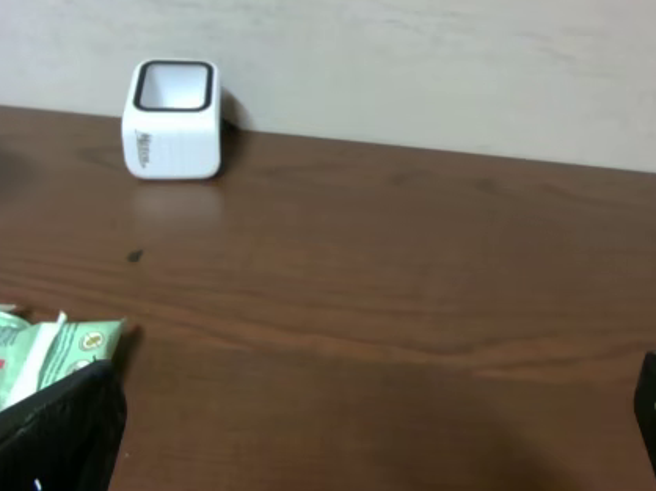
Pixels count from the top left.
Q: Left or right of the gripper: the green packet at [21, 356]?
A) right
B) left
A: B)
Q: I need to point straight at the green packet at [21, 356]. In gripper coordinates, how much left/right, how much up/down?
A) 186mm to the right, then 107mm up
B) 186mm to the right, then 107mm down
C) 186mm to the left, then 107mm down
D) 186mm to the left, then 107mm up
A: C)
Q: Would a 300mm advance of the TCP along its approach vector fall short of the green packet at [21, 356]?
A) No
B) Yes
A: A)
